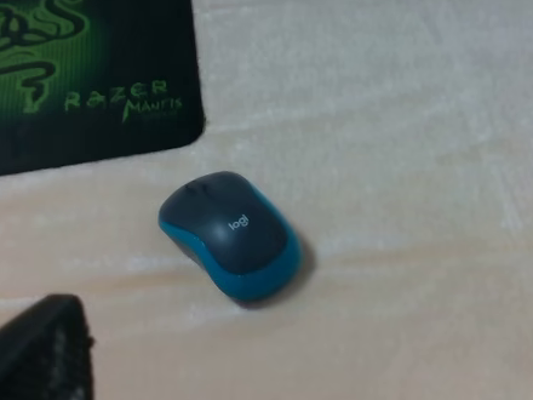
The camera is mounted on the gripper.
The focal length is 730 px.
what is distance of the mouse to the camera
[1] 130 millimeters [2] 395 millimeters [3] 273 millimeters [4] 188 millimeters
2
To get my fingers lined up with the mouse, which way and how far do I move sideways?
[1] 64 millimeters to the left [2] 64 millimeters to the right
1
